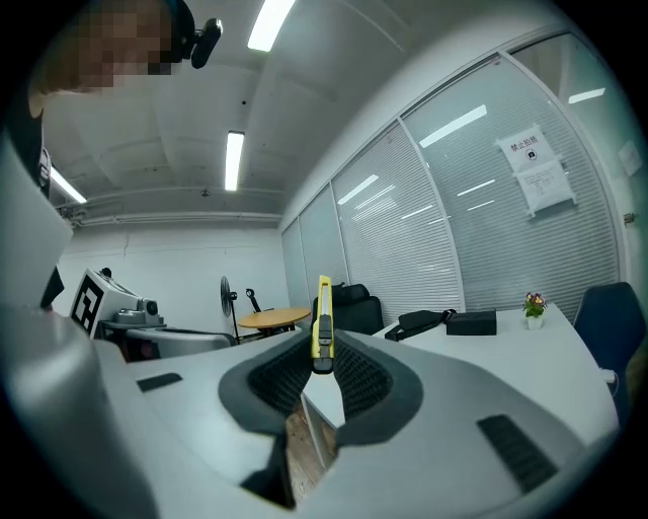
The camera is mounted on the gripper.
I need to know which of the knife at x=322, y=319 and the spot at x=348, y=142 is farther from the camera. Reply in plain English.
The spot at x=348, y=142 is the more distant one.

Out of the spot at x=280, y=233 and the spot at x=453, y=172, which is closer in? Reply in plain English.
It's the spot at x=453, y=172.

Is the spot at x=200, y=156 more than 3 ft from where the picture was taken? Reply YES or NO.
YES

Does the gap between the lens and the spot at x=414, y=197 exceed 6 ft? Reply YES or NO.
NO

